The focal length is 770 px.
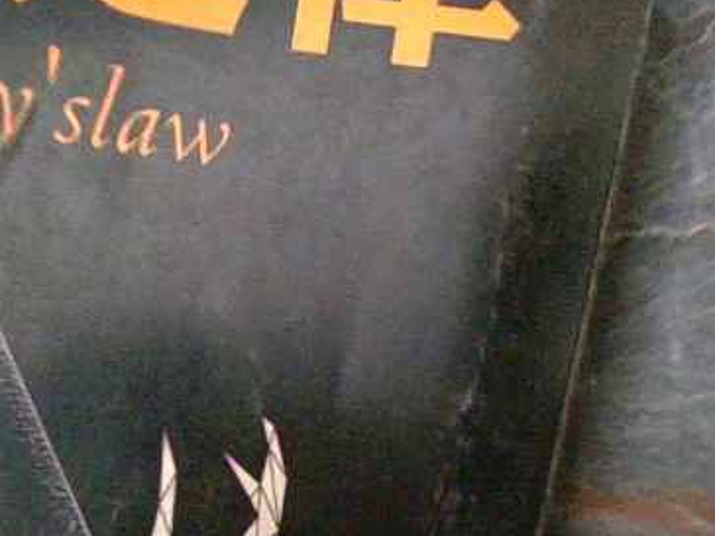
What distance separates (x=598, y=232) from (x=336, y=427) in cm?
4.0

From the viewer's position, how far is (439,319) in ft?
0.309

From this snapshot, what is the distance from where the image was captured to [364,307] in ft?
0.313

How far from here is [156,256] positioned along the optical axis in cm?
9.7

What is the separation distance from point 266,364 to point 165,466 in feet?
0.060

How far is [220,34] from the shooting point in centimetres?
9.7

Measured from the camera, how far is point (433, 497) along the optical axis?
9.4 cm

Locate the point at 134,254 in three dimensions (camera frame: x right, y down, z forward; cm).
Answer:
(-2.8, -0.2, 9.7)

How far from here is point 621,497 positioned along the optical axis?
87mm

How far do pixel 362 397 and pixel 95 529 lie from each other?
38mm

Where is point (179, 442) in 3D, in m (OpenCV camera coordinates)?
(-0.022, 0.022, 0.097)

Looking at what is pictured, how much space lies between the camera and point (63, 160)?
9.7 cm

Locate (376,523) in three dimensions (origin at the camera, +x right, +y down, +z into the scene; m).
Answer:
(0.002, 0.032, 0.095)

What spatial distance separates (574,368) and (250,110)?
0.050m

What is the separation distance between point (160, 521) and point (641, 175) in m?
0.072

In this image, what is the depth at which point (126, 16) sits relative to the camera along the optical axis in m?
0.097

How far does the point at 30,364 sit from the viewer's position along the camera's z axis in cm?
9.7

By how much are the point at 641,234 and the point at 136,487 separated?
6.9 cm
